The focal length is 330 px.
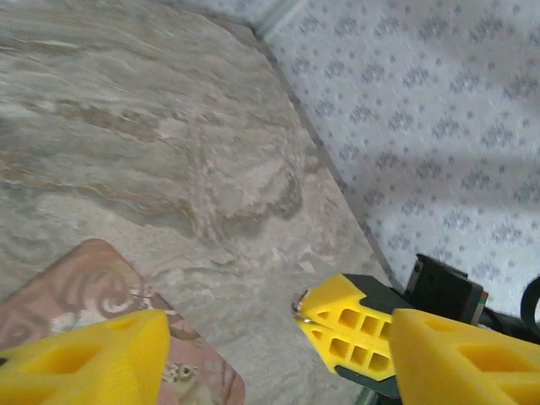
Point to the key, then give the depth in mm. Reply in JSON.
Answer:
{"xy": [305, 320], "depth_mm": 190}

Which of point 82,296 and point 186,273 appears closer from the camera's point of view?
point 82,296

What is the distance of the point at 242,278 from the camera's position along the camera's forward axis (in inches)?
17.00

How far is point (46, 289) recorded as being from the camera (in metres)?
0.207

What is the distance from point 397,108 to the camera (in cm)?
67.7

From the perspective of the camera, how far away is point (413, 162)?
687 mm

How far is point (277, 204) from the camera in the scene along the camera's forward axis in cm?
54.7

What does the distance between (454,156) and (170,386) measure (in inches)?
24.75

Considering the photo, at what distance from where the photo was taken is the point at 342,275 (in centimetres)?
21.3

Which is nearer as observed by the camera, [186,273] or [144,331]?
[144,331]

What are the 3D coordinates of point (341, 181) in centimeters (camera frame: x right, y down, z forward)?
(15.9, -5.0, 78.4)

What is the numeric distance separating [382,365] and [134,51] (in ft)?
1.597

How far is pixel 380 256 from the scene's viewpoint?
764 millimetres

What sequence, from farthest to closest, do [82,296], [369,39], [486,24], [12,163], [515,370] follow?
[369,39] > [486,24] > [12,163] > [82,296] > [515,370]

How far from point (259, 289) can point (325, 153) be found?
0.439 m

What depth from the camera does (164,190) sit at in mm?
403

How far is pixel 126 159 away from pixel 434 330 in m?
0.380

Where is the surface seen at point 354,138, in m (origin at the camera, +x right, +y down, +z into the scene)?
(0.182, -0.144, 0.745)
